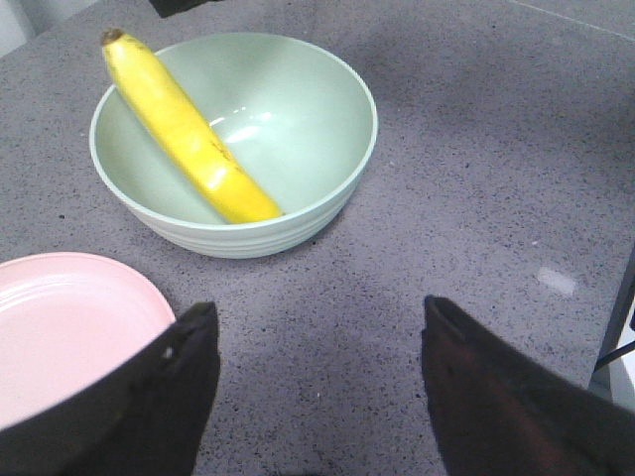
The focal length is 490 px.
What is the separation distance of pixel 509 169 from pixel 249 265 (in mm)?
253

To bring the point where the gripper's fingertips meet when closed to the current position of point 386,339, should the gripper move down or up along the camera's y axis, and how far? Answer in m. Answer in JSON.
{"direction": "down", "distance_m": 0.053}

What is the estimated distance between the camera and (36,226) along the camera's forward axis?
1.285ft

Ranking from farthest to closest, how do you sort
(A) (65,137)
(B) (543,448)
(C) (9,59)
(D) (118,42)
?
(C) (9,59) → (A) (65,137) → (D) (118,42) → (B) (543,448)

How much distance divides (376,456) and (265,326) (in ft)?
0.365

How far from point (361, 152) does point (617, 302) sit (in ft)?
0.737

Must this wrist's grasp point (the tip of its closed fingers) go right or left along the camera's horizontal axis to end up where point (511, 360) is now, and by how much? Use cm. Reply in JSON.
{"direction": "right", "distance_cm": 3.3}

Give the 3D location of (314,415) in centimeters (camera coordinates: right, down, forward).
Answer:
(-0.3, 12.6, 31.6)

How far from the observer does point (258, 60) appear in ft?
1.354

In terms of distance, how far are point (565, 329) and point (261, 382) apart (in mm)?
220

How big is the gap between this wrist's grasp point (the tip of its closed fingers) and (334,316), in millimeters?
244

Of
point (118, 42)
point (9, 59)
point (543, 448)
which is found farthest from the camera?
point (9, 59)

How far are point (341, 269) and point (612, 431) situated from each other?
0.320 m

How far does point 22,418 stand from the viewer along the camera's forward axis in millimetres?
303

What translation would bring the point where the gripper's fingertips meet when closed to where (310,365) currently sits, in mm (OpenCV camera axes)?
(-5, 68, 218)

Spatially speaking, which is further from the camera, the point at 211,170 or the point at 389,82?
the point at 389,82

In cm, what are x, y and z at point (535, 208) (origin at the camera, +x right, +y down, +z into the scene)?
(18.7, -0.8, 42.3)

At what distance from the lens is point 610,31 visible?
1.932ft

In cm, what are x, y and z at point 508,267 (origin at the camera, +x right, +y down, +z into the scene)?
(15.0, 3.9, 38.7)

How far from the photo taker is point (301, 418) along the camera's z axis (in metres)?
0.314

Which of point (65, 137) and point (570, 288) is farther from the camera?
point (65, 137)

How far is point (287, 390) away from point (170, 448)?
257 mm

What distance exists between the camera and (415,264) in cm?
38.5

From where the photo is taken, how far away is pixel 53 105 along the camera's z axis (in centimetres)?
47.6

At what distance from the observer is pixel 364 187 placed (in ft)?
1.414

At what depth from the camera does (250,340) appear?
34.3 cm

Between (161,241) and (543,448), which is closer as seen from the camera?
(543,448)
